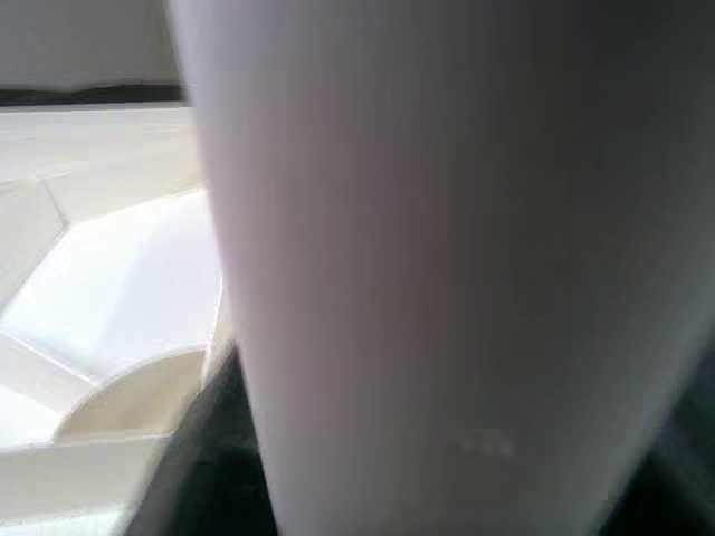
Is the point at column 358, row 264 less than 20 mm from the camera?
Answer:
Nope
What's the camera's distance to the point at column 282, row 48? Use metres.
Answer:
0.04 m
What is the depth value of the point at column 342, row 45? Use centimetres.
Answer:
4 cm
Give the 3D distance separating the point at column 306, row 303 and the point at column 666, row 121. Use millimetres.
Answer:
41 mm
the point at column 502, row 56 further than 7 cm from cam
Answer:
Nope
